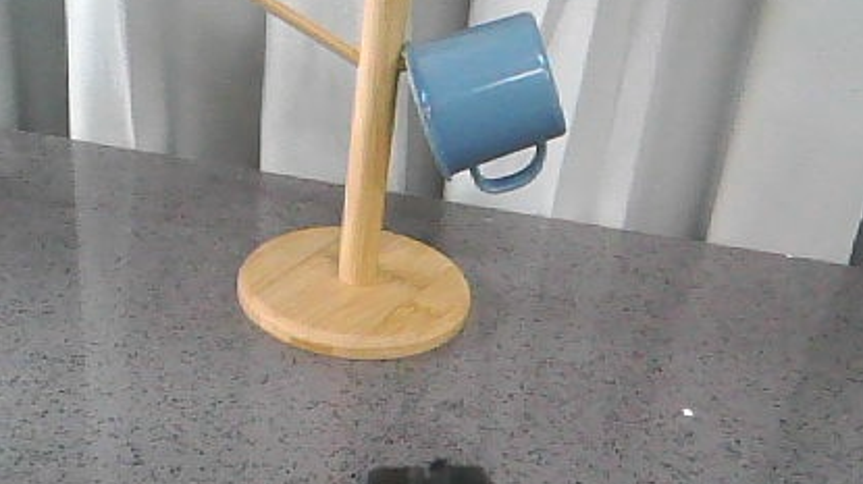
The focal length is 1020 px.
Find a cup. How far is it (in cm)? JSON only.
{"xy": [483, 84], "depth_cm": 49.2}
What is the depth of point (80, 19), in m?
0.682
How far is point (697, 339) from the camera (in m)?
0.584
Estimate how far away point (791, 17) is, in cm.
61.6
